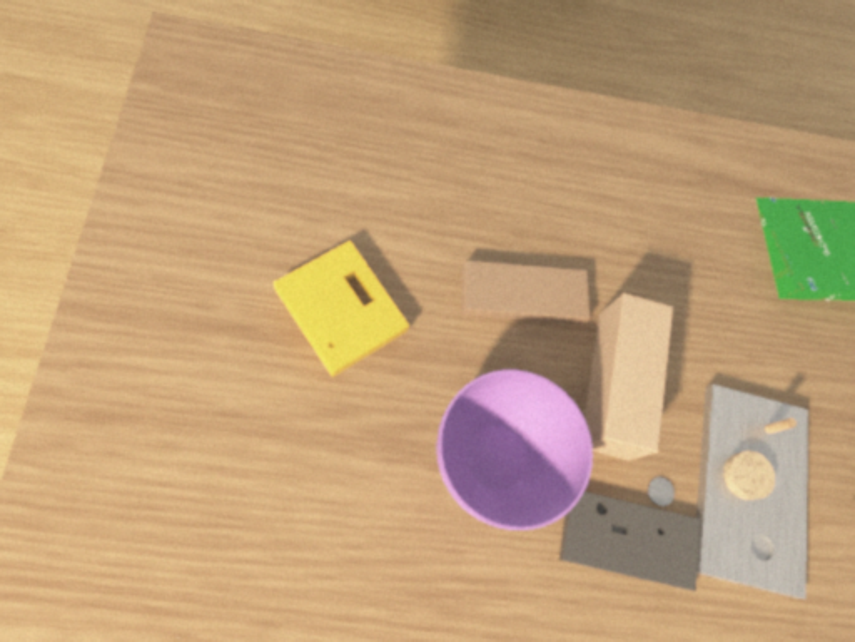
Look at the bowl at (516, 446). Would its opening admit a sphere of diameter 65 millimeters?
Yes
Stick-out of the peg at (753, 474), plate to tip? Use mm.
About 11 millimeters
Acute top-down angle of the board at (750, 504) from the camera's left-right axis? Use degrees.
About 77 degrees
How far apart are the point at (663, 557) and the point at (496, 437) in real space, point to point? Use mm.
About 151 millimeters
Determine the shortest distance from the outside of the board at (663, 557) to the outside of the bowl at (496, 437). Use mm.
About 21 millimeters
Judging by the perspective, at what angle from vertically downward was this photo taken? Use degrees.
About 21 degrees
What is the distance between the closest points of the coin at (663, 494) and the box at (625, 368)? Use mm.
About 23 millimeters
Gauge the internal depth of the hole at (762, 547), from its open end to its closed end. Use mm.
About 5 millimeters
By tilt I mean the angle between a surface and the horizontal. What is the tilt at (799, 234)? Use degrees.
About 12 degrees
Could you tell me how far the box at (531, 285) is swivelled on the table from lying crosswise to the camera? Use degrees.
About 1 degree
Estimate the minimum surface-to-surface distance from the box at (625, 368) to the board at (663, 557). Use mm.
About 33 millimeters
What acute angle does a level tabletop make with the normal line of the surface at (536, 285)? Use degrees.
About 90 degrees
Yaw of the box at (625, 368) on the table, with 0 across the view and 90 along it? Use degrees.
About 77 degrees
